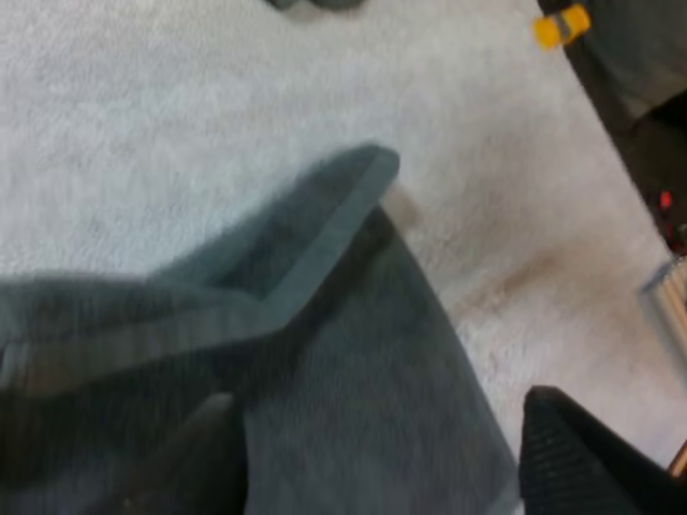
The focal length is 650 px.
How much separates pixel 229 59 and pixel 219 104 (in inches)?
1.24

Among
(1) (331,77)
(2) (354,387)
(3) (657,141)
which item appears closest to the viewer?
(2) (354,387)

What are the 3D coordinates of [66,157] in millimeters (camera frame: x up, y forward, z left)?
(51, 301, 133)

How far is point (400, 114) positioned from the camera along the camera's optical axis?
17.57 inches

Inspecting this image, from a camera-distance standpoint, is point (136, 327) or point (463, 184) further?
point (463, 184)

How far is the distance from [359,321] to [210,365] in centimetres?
9.5

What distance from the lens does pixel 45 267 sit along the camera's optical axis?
0.926 ft

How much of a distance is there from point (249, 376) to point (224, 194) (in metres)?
0.097

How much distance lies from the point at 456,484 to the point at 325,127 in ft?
0.745

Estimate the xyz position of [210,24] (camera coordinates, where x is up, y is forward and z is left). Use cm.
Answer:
(13.8, 37.1, 8.3)

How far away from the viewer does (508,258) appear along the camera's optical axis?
46.9 centimetres

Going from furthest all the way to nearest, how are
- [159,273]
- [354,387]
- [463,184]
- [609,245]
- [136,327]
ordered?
[609,245], [463,184], [354,387], [159,273], [136,327]

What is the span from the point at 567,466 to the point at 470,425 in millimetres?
322

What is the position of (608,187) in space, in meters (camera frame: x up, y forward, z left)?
(0.072, 0.580, -0.221)

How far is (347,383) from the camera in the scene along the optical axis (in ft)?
1.159

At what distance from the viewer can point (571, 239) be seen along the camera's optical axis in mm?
524

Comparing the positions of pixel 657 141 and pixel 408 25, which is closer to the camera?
pixel 408 25

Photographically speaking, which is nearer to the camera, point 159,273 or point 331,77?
point 159,273

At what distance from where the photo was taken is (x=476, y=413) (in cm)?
40.6

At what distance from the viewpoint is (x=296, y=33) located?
16.15 inches

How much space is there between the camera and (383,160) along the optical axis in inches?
16.33

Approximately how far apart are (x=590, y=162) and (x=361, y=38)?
0.816 feet

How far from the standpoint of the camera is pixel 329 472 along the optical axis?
1.096 feet
